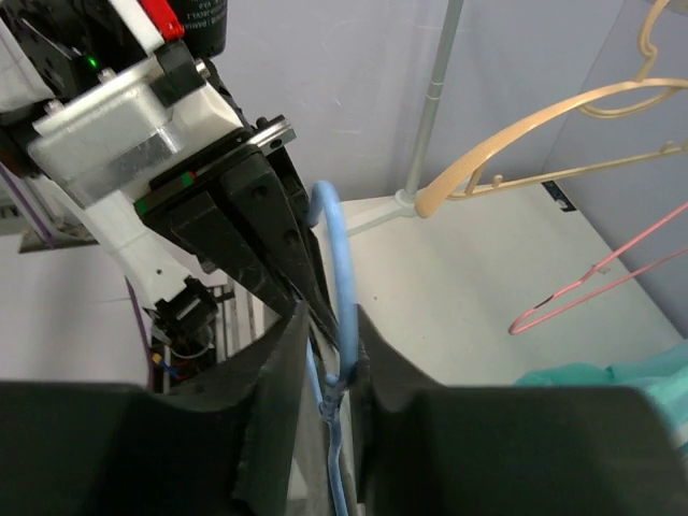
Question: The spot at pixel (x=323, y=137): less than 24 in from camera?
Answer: no

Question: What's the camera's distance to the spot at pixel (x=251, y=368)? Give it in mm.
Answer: ~86 mm

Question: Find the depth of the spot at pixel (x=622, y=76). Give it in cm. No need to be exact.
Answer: ~74 cm

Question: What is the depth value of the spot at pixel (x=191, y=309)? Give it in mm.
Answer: ~551 mm

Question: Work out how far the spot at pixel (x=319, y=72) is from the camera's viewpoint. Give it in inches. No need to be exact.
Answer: ~27 in

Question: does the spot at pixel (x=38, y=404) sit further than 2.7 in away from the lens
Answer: no

